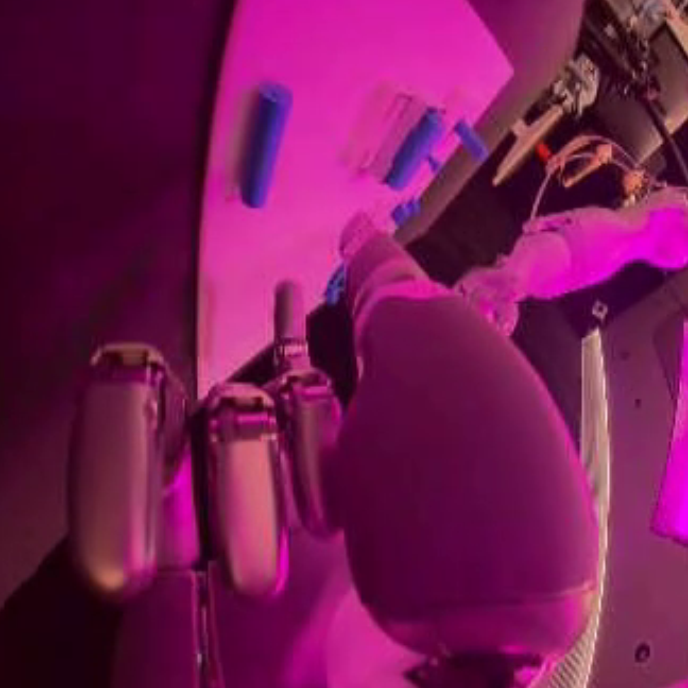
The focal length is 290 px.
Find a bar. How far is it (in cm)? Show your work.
Pixel: (264, 143)
Edges: (250, 207), (275, 84)
Size in pixels = sqrt((275 - 250)^2 + (207 - 84)^2) = 126 px
Actual size ≈ 4.8 cm
Distance = focal length * actual size / size in pixels = 290 * 4.8 / 126 = 11.0 cm
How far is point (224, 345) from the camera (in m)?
0.275
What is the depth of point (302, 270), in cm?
29.8
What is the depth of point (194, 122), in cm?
8.9
